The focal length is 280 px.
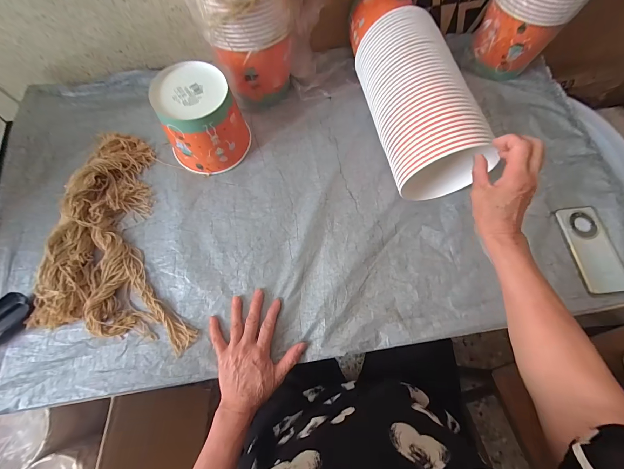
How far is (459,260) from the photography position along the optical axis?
51.6 cm

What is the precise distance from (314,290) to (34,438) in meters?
0.643

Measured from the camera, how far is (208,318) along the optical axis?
48.4cm

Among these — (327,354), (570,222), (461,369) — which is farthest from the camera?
(461,369)

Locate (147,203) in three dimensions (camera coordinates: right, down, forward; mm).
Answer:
(-327, -63, 557)

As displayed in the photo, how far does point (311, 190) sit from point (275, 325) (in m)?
0.265

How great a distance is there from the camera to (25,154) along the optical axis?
59.8 centimetres

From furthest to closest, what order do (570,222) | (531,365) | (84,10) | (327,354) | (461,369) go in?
1. (461,369)
2. (84,10)
3. (570,222)
4. (327,354)
5. (531,365)

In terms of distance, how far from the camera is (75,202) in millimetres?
515

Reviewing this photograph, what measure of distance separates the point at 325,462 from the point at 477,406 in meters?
1.016

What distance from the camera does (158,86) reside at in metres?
0.491

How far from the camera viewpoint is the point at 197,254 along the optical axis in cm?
52.0

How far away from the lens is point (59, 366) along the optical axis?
1.437ft

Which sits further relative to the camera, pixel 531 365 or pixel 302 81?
pixel 302 81

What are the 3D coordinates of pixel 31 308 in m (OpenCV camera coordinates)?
(-0.475, 0.124, 0.473)

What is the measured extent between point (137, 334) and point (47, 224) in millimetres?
325

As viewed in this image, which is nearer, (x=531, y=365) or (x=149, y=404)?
(x=531, y=365)

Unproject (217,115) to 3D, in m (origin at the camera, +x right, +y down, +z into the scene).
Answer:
(-0.164, -0.206, 0.484)

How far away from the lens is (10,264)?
0.515m

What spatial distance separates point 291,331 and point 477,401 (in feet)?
2.978

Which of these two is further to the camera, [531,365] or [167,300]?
[167,300]

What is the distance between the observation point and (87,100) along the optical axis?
2.195ft

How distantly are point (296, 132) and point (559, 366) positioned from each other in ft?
1.869
